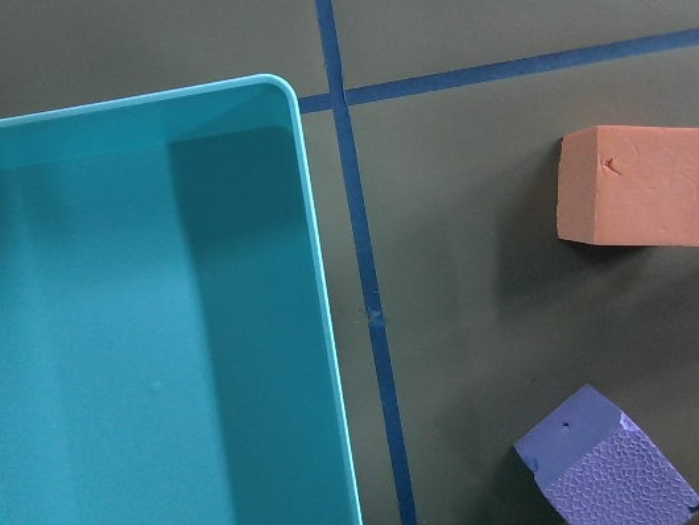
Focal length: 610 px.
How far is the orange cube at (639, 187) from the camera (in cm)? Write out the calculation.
Actual size ≈ 5.9 cm
Edges: (638, 244), (641, 127)
Apparent size = √((641 - 638)² + (244 - 127)²) = 117 px
Distance = focal length × actual size / apparent size = 610 × 5.9 / 117 = 30.8 cm
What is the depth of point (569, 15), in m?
0.36
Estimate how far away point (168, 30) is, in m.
0.38
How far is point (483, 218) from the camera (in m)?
0.37
